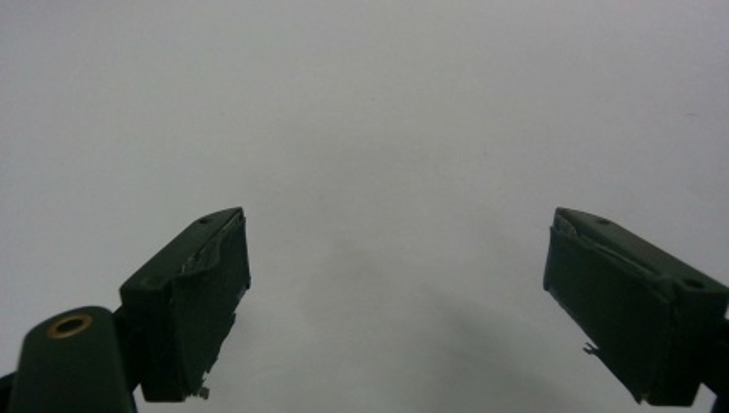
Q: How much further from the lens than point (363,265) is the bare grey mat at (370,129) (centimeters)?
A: 3.4 centimetres
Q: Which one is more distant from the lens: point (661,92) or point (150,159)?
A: point (661,92)
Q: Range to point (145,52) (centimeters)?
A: 19.0 centimetres
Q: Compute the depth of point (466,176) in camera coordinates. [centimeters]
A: 15.8 centimetres
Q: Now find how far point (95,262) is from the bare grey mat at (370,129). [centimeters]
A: 11.8 centimetres
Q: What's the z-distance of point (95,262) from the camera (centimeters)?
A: 13.1 centimetres
